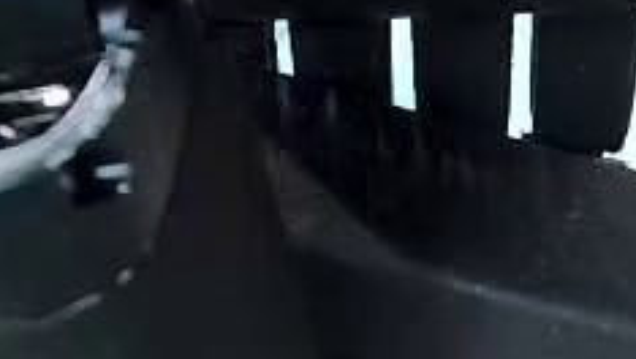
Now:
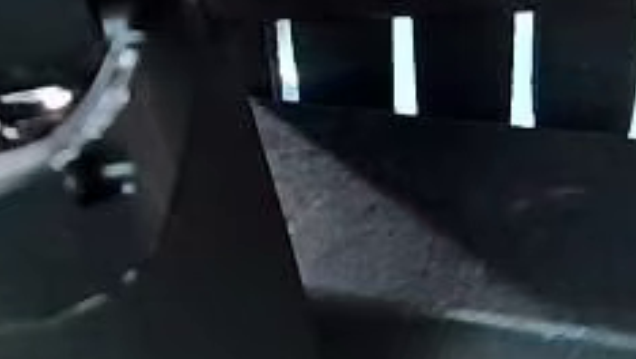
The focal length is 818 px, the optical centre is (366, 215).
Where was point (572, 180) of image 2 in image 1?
moved
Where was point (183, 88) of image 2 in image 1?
on the gripper
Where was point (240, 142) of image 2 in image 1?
on the gripper
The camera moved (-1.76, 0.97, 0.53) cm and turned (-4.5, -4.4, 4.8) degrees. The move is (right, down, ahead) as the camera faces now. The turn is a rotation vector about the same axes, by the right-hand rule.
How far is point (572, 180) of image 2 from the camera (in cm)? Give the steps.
In image 1: it moved, so can't triangulate
Depth ~ 9.1 cm
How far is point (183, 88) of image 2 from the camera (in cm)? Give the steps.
In image 1: it moves with the camera, so can't triangulate
Depth ~ 5.9 cm
